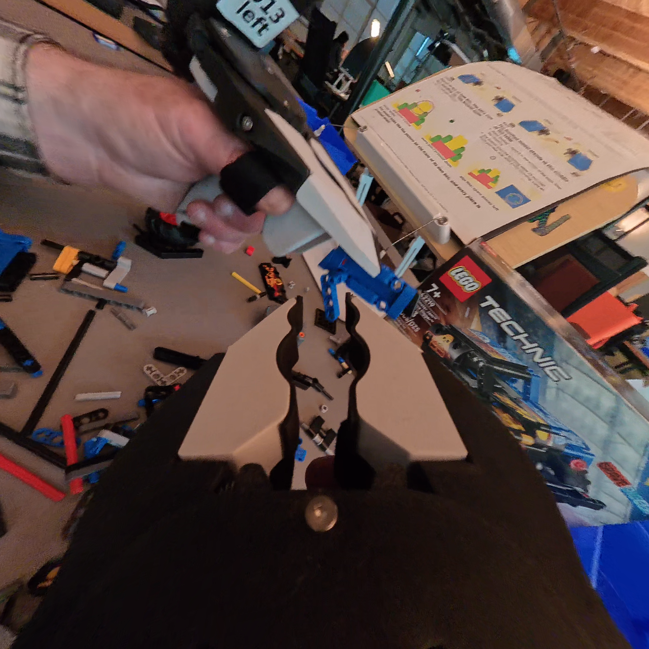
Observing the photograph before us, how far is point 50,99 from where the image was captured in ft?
0.468

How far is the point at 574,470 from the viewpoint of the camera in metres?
0.234

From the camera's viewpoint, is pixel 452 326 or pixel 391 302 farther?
pixel 452 326

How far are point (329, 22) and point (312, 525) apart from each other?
287.5 centimetres

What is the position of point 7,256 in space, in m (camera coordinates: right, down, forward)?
(-0.234, -0.051, 0.202)

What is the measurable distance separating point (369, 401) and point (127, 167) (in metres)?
0.194

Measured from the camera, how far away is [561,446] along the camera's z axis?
0.234 meters

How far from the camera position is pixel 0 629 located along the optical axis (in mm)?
116

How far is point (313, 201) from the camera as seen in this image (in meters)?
0.146

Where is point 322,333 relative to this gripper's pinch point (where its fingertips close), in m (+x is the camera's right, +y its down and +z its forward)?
(-0.003, 0.027, 0.203)

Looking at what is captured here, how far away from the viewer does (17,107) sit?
0.141 metres

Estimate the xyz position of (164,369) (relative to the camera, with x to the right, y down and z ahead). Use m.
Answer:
(-0.131, 0.037, 0.223)

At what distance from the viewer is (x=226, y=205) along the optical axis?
0.176 m

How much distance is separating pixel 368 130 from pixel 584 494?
46.5cm

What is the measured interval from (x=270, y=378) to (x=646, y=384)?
7.173 meters

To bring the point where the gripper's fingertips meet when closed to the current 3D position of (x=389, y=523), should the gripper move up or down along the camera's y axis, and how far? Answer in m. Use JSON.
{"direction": "down", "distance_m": 0.050}

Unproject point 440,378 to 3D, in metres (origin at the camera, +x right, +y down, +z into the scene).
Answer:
(0.036, 0.016, 0.084)

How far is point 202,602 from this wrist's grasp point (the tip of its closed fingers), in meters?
0.127

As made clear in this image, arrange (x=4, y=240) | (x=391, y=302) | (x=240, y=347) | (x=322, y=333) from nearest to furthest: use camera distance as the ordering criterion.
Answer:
(x=240, y=347) < (x=391, y=302) < (x=4, y=240) < (x=322, y=333)

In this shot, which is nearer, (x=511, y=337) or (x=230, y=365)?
(x=230, y=365)

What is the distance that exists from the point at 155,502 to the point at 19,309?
0.766 ft

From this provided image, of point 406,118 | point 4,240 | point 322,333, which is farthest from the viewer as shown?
point 406,118

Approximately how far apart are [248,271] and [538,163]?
14.77 inches

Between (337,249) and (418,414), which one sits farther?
(337,249)

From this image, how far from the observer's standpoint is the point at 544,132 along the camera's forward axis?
0.345 m

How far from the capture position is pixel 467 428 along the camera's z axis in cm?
6.9

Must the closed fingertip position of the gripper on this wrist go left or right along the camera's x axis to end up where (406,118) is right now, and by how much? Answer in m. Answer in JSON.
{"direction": "right", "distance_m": 0.116}
